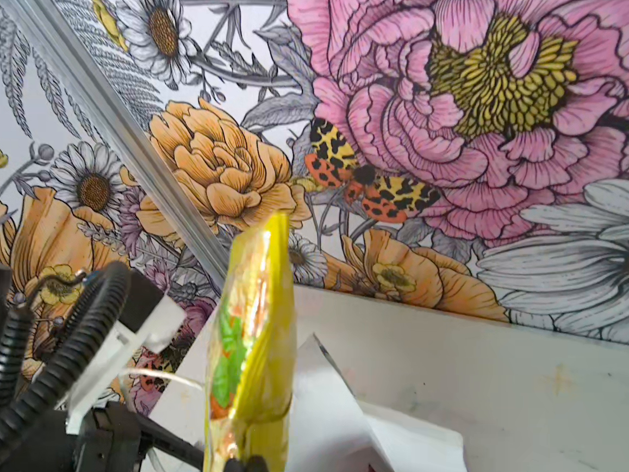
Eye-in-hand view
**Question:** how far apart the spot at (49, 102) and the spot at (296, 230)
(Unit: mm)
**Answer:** 375 mm.

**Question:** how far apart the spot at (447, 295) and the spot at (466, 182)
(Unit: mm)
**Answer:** 177 mm.

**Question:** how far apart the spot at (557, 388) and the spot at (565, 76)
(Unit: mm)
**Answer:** 304 mm.

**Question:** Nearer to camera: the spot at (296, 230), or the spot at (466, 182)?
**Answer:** The spot at (466, 182).

